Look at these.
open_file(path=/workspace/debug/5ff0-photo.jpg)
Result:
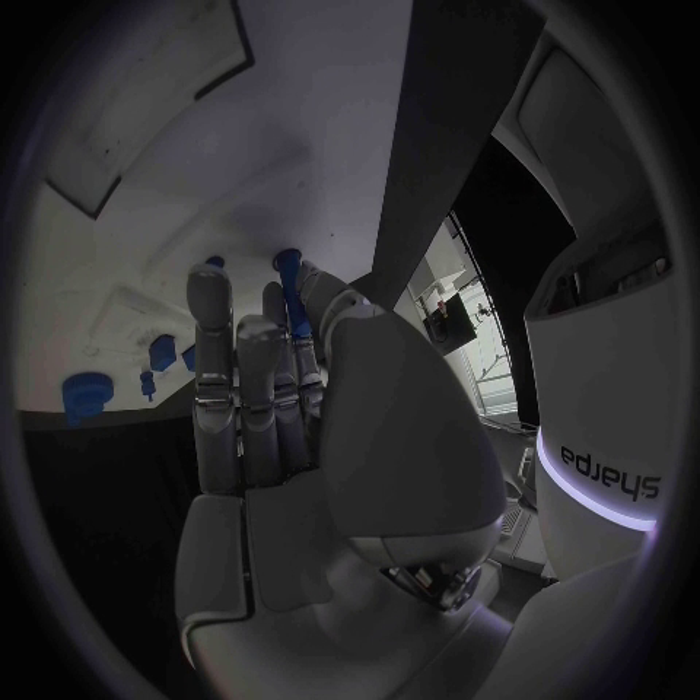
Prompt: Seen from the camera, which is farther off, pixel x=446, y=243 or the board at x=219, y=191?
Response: pixel x=446, y=243

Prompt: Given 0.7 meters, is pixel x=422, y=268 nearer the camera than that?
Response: nope

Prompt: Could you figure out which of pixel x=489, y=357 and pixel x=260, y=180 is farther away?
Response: pixel x=489, y=357

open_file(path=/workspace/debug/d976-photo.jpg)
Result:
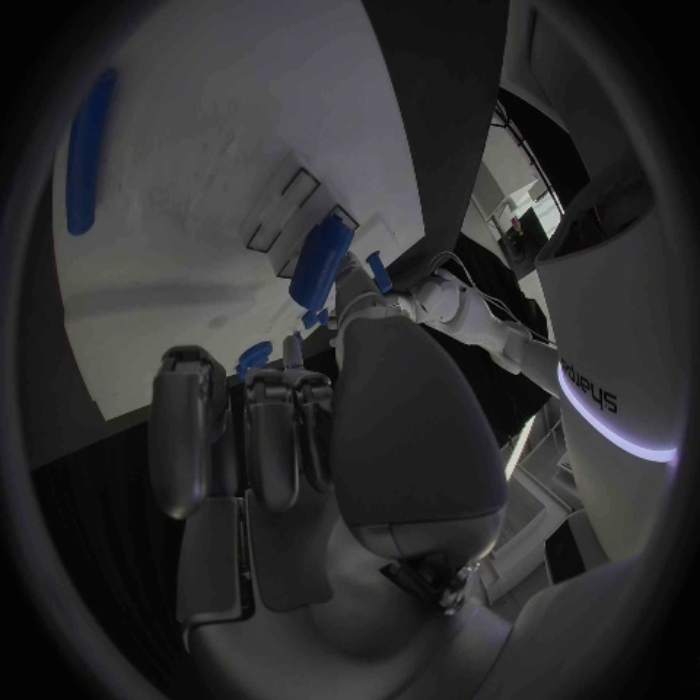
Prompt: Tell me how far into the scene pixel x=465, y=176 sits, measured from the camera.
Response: around 0.198 meters

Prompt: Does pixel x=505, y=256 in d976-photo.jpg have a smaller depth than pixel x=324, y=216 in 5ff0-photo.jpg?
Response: nope

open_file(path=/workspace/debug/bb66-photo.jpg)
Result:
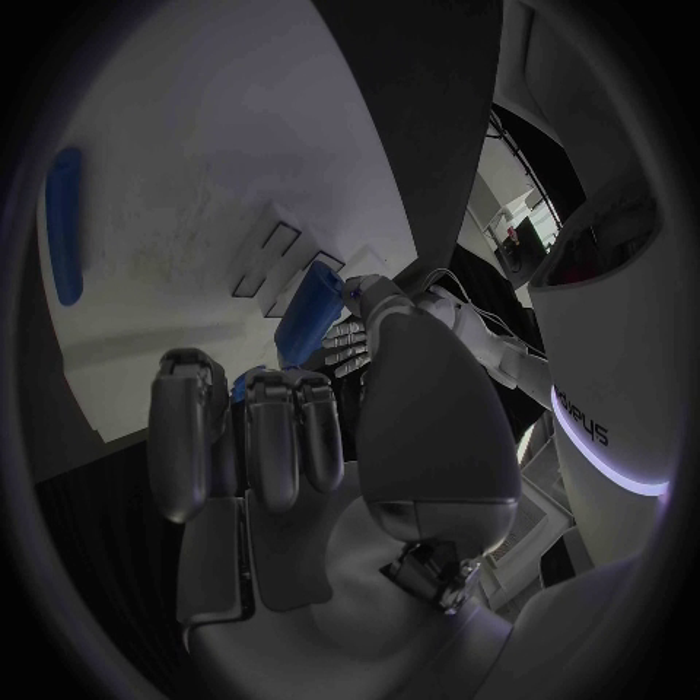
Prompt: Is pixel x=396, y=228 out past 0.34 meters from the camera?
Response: nope

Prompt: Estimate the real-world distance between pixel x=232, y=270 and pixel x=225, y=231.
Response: around 0.028 meters

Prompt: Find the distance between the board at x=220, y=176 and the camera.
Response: around 0.062 meters

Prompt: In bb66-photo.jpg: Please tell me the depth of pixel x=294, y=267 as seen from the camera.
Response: around 0.130 meters

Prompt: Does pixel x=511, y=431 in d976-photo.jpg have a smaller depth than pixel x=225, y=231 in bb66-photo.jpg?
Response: nope

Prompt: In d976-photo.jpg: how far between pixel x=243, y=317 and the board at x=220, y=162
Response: around 0.150 meters

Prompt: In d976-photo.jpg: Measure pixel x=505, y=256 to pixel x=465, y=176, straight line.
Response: around 1.616 meters

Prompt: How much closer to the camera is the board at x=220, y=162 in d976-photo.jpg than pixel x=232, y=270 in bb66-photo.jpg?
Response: 0.045 meters

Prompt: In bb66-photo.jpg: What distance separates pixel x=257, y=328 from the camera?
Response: around 0.199 meters

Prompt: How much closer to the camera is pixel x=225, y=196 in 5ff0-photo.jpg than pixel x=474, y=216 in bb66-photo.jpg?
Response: 1.135 meters

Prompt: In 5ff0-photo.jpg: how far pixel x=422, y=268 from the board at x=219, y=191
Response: around 1.597 meters

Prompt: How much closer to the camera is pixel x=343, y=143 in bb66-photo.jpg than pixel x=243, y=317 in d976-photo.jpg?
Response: 0.115 meters

